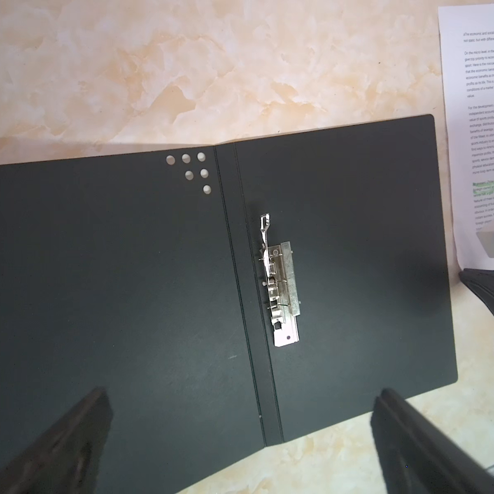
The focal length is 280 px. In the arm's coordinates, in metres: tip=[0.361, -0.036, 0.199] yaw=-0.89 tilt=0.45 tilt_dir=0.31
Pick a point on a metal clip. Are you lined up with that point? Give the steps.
Metal clip: pixel (277, 254)
Where the gripper would land: (205, 292)
Offset right in the image ≈ 0.074 m
Offset up in the image ≈ 0.035 m
Image right, in the arm's axes = (cos(yaw), sin(yaw)) = (cos(-0.89), sin(-0.89)) = (0.629, -0.777)
Image up, in the arm's axes = (-sin(yaw), cos(yaw)) = (0.777, 0.629)
Move = offset right * image right + offset up * image up = 0.074 * (0.629, -0.777) + 0.035 * (0.777, 0.629) = (0.074, -0.035) m
New position = tip + move = (0.361, -0.036) + (0.074, -0.035) = (0.435, -0.071) m
Length of the move = sqrt(0.074^2 + (-0.035)^2) = 0.082 m
Lined up (within 0.02 m)? 0.082 >= 0.02, so no
